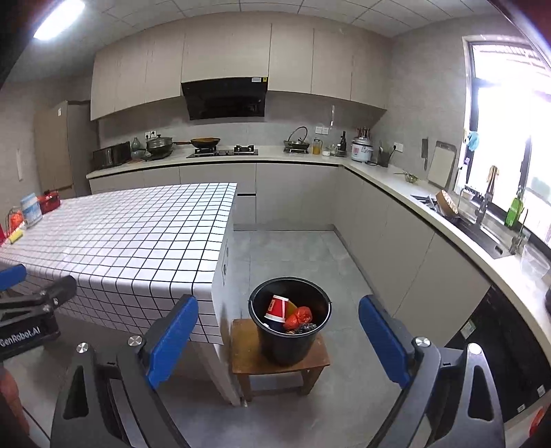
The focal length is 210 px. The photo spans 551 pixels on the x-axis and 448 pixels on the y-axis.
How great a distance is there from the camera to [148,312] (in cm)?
40.1

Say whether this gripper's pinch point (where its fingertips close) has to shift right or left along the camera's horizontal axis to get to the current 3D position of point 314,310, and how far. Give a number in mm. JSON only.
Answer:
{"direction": "right", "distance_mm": 130}

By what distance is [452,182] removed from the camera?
114.8 centimetres

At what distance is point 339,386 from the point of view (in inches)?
36.74

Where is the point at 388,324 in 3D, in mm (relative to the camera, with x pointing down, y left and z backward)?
(42, -55, -87)

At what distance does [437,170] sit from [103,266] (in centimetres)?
202.8

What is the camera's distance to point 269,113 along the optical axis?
83.48 inches

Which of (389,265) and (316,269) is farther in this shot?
(316,269)

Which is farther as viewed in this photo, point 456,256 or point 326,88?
point 326,88

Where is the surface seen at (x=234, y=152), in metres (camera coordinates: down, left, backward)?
(-0.870, 0.427, -1.998)

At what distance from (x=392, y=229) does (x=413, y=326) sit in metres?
0.649

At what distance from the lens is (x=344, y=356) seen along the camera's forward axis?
109.5cm

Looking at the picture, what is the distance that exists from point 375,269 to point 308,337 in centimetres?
113.3

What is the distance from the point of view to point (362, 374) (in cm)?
97.8

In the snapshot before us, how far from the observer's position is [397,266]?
1.202m

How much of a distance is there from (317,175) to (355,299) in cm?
122.7

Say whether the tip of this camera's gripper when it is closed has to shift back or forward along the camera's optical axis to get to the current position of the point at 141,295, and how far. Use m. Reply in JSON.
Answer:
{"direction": "forward", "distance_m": 0.245}

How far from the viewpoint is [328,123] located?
2.219 meters

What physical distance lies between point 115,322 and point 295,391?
37.31 inches

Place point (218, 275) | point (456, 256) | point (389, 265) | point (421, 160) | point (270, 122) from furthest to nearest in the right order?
1. point (270, 122)
2. point (421, 160)
3. point (389, 265)
4. point (456, 256)
5. point (218, 275)

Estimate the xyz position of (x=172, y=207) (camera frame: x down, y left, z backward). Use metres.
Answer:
(-0.108, 0.367, -0.680)

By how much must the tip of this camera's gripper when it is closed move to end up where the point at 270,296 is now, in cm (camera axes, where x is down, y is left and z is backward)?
(16.4, 2.2, -59.2)

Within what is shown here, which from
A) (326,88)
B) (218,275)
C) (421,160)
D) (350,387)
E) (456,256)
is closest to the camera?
(218,275)

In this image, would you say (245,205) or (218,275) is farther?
(245,205)

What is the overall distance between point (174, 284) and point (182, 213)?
1.107 feet

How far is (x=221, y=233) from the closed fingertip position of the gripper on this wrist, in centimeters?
44.3

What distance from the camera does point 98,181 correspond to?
1.750 metres
